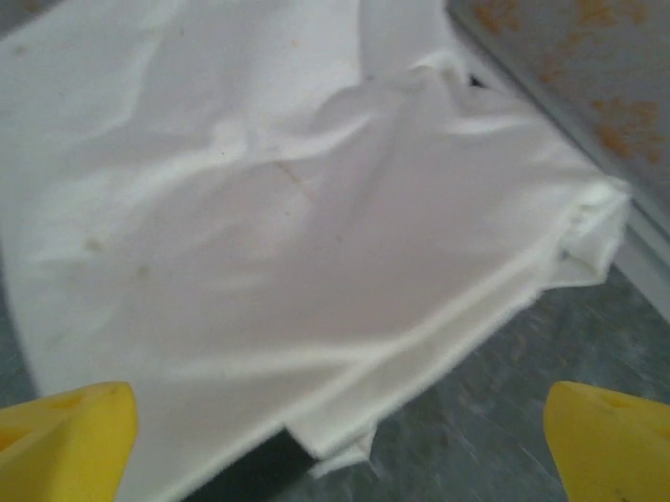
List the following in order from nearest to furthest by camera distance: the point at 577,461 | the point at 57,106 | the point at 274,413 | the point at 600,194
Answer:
the point at 577,461 < the point at 274,413 < the point at 600,194 < the point at 57,106

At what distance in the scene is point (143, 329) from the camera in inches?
5.92

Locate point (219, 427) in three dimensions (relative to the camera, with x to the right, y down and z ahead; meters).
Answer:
(-0.040, 0.060, 0.137)

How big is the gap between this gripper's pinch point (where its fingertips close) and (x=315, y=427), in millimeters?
63

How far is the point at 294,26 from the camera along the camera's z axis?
0.590 ft

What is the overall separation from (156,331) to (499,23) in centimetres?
34.0

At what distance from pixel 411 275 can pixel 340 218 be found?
0.039 meters

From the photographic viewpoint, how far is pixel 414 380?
15.3 centimetres

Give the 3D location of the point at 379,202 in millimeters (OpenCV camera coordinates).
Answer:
(17, -19, 170)

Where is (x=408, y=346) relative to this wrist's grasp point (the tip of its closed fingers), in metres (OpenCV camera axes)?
(0.025, 0.001, 0.057)

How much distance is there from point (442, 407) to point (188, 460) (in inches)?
4.92

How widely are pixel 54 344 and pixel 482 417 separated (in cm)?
19.0

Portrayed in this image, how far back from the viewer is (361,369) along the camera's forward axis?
147mm

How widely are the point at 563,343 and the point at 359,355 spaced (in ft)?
0.427

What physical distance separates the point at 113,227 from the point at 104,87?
70 millimetres

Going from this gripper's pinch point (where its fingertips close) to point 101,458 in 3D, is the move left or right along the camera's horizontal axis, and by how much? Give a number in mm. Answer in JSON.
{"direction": "left", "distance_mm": 48}

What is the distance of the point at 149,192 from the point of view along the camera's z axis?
0.554ft

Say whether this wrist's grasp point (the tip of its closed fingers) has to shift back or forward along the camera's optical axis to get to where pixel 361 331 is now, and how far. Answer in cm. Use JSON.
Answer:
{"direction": "forward", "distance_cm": 5.4}

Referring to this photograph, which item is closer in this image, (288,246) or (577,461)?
(577,461)

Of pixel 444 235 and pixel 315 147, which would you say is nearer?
pixel 444 235

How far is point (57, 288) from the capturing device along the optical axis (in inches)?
6.15

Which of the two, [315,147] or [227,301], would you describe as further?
[315,147]

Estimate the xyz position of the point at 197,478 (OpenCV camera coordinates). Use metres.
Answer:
(-0.046, 0.075, 0.132)

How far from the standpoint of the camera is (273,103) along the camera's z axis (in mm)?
178

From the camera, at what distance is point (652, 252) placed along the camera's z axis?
24.2cm

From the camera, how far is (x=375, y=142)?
0.179 metres

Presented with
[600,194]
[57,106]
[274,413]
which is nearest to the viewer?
[274,413]
